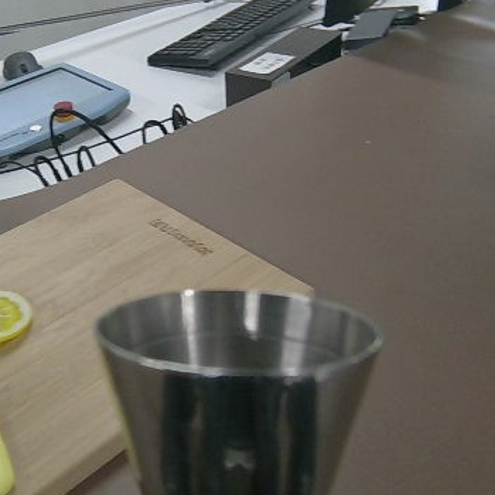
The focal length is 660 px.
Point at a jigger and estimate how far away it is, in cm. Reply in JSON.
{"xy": [239, 385], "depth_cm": 18.6}
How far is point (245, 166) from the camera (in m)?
0.660
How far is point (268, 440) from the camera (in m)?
0.193
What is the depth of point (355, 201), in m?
0.586
